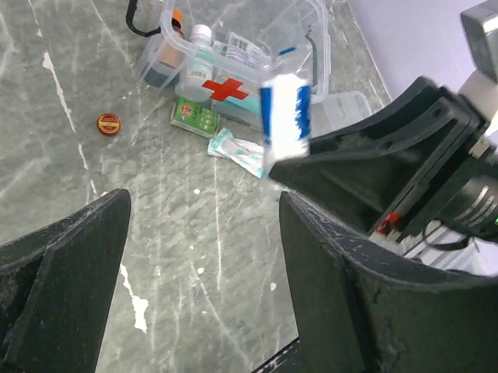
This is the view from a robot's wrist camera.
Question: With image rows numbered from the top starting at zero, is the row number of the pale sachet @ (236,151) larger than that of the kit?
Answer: Yes

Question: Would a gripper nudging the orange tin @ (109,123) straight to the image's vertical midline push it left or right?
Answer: Right

